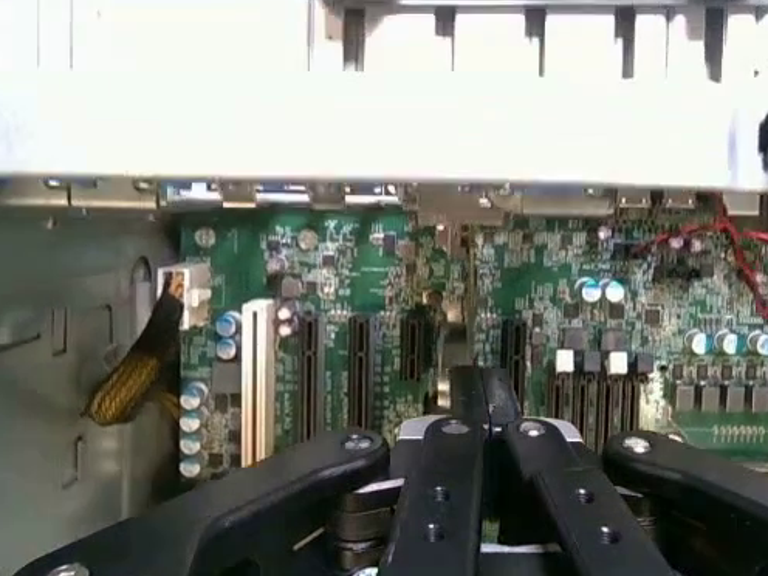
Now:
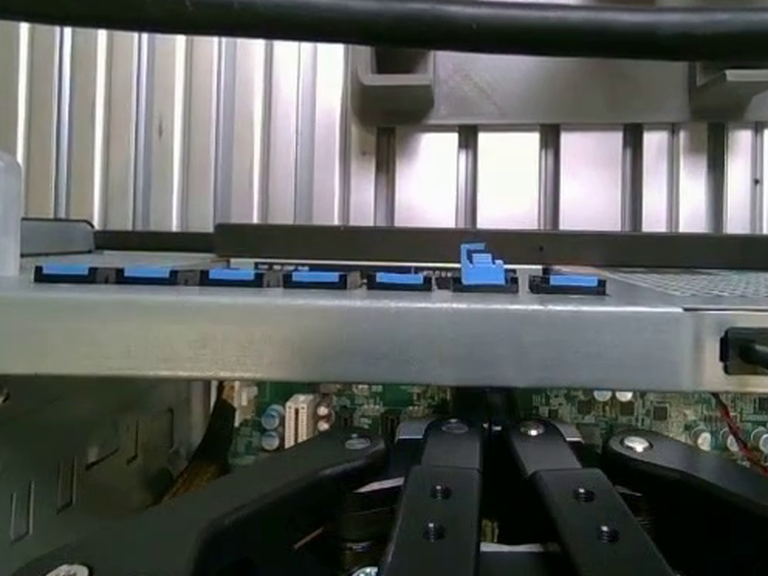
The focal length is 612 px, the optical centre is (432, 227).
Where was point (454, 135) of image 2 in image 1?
[431, 17]
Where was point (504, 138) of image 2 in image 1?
[484, 19]
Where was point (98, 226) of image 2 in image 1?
hidden
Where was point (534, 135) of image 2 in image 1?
[519, 16]
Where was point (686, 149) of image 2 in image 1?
[682, 36]
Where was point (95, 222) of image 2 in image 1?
hidden
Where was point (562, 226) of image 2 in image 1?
hidden
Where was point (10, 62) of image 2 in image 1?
out of view
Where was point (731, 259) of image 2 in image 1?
hidden
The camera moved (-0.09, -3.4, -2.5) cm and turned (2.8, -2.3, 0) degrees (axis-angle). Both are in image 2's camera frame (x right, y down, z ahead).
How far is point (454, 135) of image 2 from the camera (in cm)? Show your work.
Same point in image 1: (431, 17)
Lens distortion: small
Corrected for the turn = (431, 17) rotated by (-2.8, 2.3, 0) degrees = (455, 50)
Disparity in y = 50 − 135 = -85 px
Pixels from centre = 50 − 227 = -177 px
Depth = (focal length × move down − pixels from centre × move ahead) ÷ disparity = (612 × (-3.4) − (-177) × (-2.5)) ÷ (-85) = (-2080.8 − 442.5) ÷ (-85) = -2523.3 ÷ (-85) = 29.7 cm
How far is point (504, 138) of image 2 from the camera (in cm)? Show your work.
Same point in image 1: (484, 19)
Lens distortion: small
Corrected for the turn = (484, 19) rotated by (-2.8, 2.3, 0) degrees = (508, 51)
Disparity in y = 51 − 138 = -87 px
Pixels from centre = 51 − 227 = -176 px
Depth = (focal length × move down − pixels from centre × move ahead) ÷ disparity = (612 × (-3.4) − (-176) × (-2.5)) ÷ (-87) = (-2080.8 − 440) ÷ (-87) = -2520.8 ÷ (-87) = 29.0 cm
